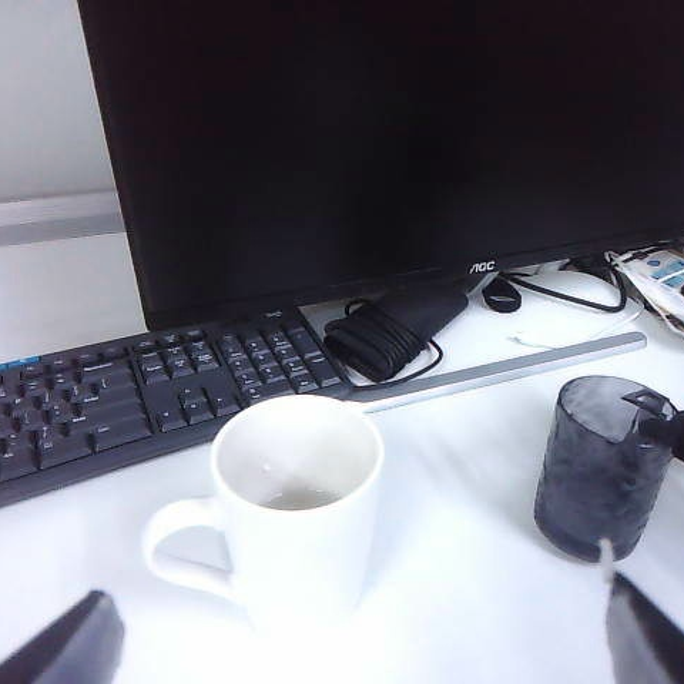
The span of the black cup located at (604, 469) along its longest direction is 12.0 cm.
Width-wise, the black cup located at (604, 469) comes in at 6.9 cm.
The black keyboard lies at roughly 45.7 cm from the camera.
